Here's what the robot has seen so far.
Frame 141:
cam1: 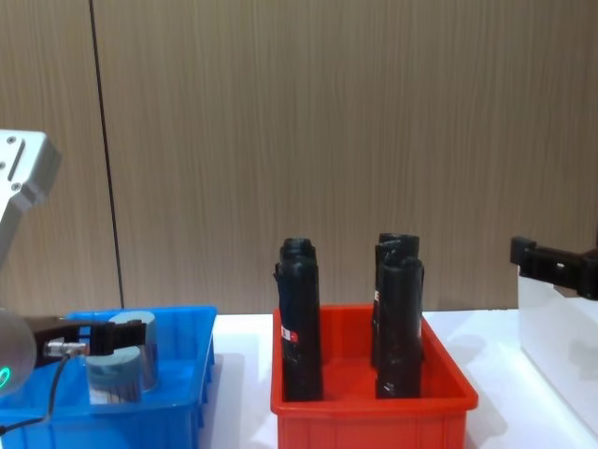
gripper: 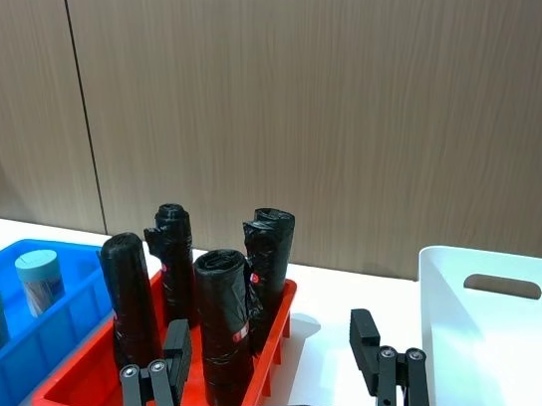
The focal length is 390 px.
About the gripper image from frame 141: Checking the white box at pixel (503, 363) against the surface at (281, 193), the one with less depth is the white box at pixel (503, 363).
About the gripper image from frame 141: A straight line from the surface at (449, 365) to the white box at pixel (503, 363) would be 6.1 centimeters long.
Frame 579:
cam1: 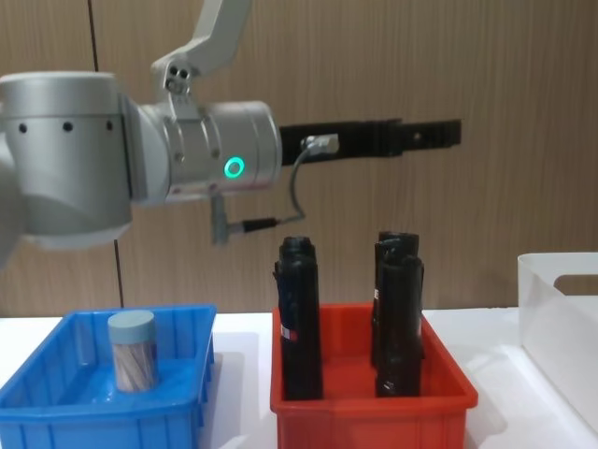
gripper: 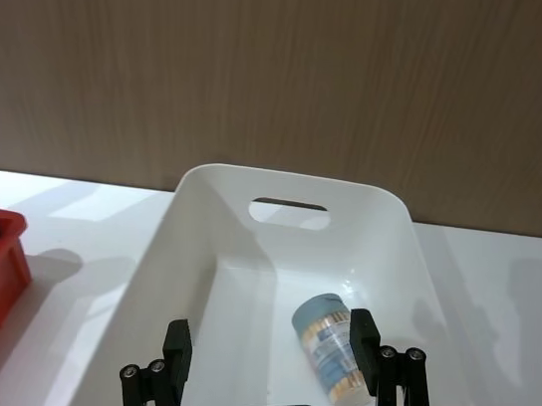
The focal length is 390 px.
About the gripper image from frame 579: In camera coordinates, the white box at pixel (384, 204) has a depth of 36.0 centimeters.
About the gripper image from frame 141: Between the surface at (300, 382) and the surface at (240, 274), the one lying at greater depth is the surface at (300, 382).
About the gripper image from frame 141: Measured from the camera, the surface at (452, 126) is 51.8 centimeters away.
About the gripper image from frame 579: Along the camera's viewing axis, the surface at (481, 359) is 36.8 centimeters out.
